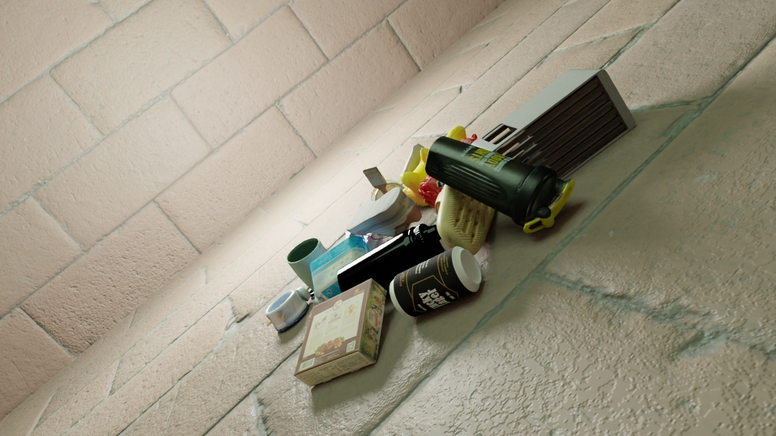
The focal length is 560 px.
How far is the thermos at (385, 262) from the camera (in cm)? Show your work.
Opposite edges: (341, 291), (438, 234)
True size across the line of sight ≈ 19.8 cm
Size in the image = √((438 - 341)² + (291 - 234)²) = 113 px
Distance = focal length × true size / size in the image = 560 × 19.8 / 113 = 98.1 cm
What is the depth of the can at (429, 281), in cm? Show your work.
Opposite edges: (391, 301), (478, 262)
True size across the line of sight ≈ 14.3 cm
Size in the image = √((478 - 391)² + (301 - 262)²) = 95 px
Distance = focal length × true size / size in the image = 560 × 14.3 / 95 = 84.3 cm
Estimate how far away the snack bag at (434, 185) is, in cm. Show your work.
Opposite edges: (474, 133), (429, 206)
True size across the line of sight ≈ 18.0 cm
Size in the image = √((474 - 429)² + (206 - 133)²) = 86 px
Distance = focal length × true size / size in the image = 560 × 18.0 / 86 = 117.2 cm
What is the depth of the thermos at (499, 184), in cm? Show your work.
Opposite edges: (431, 145), (559, 211)
True size across the line of sight ≈ 22.4 cm
Size in the image = √((559 - 431)² + (211 - 145)²) = 144 px
Distance = focal length × true size / size in the image = 560 × 22.4 / 144 = 87.1 cm
